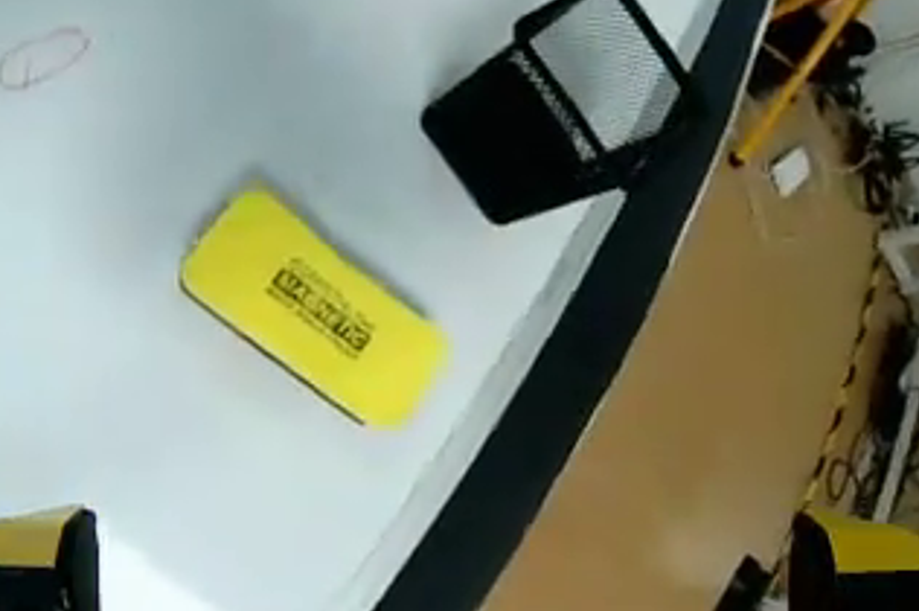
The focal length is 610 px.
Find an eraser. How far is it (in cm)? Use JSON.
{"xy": [315, 306], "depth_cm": 23.9}
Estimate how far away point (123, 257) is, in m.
0.230
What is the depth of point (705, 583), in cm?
138.2
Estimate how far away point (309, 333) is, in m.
0.236
